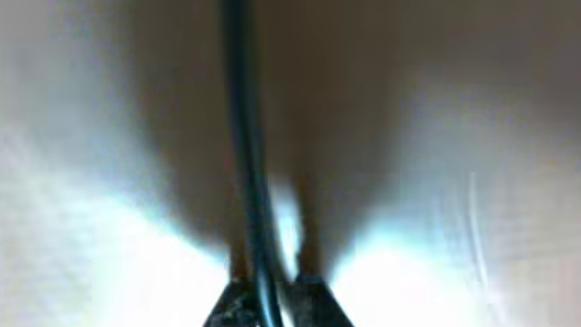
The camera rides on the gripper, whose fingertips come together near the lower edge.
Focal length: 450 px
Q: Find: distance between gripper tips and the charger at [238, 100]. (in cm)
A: 4.7
